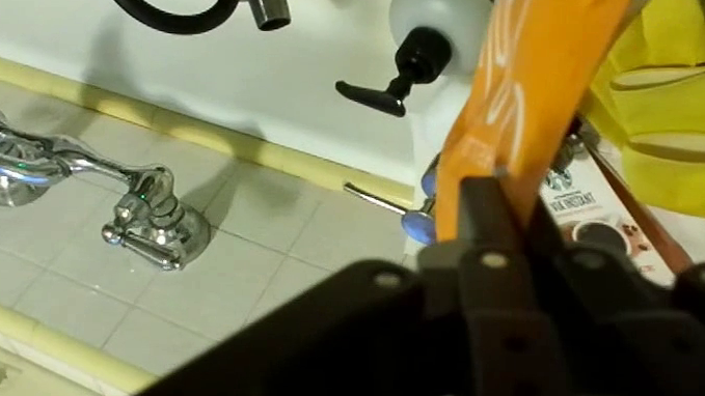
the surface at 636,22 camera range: 18.3 inches
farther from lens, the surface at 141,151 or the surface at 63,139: the surface at 141,151
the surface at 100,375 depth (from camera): 28.0 inches
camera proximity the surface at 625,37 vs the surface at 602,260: the surface at 602,260
